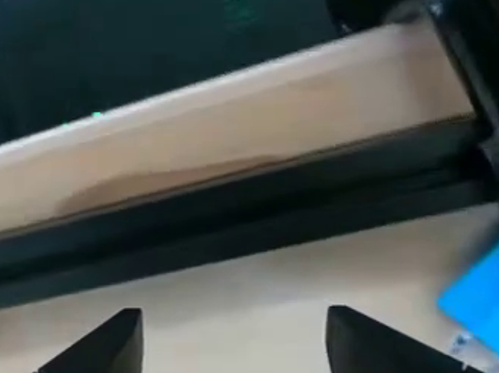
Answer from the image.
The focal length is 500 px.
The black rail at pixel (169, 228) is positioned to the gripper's left.
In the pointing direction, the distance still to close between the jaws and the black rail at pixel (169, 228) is 27 mm.
